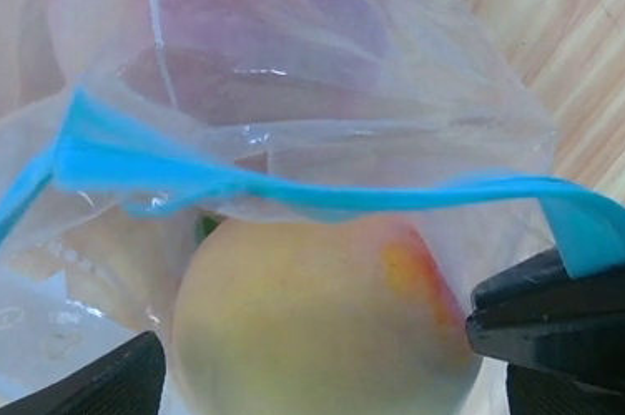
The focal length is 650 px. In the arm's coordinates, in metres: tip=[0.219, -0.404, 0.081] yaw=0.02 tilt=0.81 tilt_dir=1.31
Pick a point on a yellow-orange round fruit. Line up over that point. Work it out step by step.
Yellow-orange round fruit: pixel (324, 362)
Where the gripper would land: (333, 357)
Error right in the picture ≈ -0.008 m
Error up in the picture ≈ 0.004 m
Picture right, in the arm's axes = (cos(yaw), sin(yaw)) = (cos(0.02), sin(0.02)) = (1.000, 0.020)
Picture up, in the arm's axes = (-sin(yaw), cos(yaw)) = (-0.020, 1.000)
Move = error right · picture right + error up · picture up = -0.008 · (1.000, 0.020) + 0.004 · (-0.020, 1.000) = (-0.008, 0.004) m
Goal = tip + move = (0.219, -0.404) + (-0.008, 0.004) = (0.211, -0.400) m
Distance to move = √((-0.008)² + 0.004²) = 0.009 m
Lined up already (within 0.02 m)? 0.009 < 0.02, so yes
